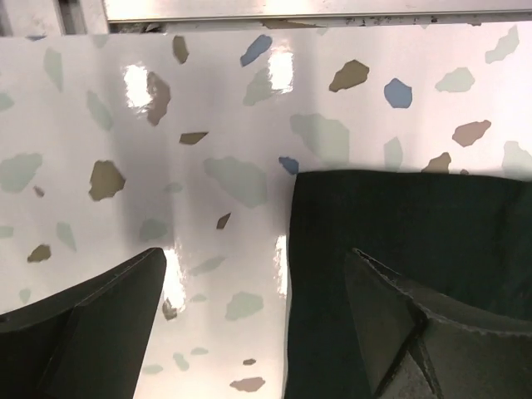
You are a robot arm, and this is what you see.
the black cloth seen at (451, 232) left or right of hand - Right
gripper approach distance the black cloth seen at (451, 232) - 2.6 cm
